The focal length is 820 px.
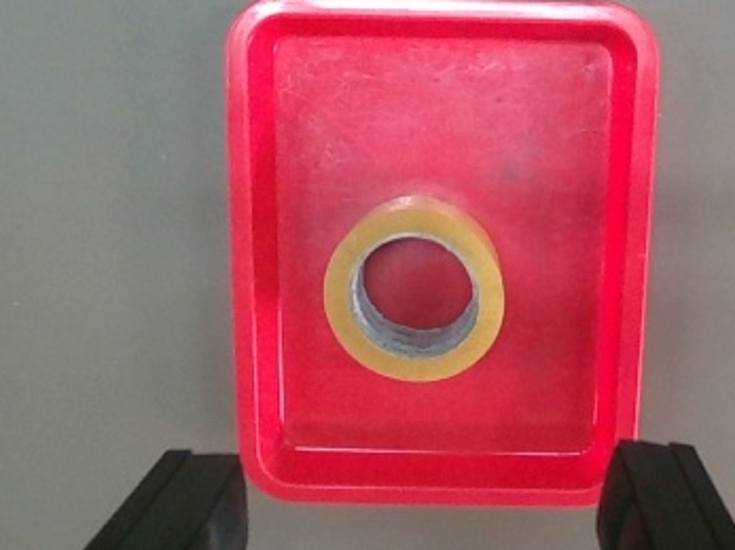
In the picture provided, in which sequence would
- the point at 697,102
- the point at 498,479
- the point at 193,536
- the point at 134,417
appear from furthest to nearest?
the point at 134,417, the point at 498,479, the point at 697,102, the point at 193,536

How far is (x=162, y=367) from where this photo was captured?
1.972 feet

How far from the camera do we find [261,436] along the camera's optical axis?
1.894 feet

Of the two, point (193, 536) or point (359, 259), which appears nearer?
point (193, 536)

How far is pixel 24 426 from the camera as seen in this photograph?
626 mm

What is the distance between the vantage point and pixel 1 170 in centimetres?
57.8

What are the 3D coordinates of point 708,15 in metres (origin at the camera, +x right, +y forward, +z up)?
(0.217, 0.488, 0.165)

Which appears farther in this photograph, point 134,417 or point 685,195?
point 134,417

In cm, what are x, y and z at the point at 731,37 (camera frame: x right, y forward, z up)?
(23.3, 48.9, 15.2)

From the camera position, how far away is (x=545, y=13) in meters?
0.480

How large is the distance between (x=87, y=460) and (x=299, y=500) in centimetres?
16.0

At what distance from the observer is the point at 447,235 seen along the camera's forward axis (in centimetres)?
50.3

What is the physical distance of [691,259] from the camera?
53.1cm

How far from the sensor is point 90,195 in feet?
1.886

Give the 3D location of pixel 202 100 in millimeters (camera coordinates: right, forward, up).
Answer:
(-107, 548, 115)

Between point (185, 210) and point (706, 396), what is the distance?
0.380m

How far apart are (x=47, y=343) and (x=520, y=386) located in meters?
0.329

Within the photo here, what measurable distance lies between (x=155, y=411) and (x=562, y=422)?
28.6cm

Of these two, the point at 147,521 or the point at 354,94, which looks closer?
the point at 147,521

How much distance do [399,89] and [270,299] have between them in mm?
164

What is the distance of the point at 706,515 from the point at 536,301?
1.307 ft

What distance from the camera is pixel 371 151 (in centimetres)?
54.0

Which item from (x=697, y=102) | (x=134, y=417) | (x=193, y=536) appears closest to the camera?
(x=193, y=536)
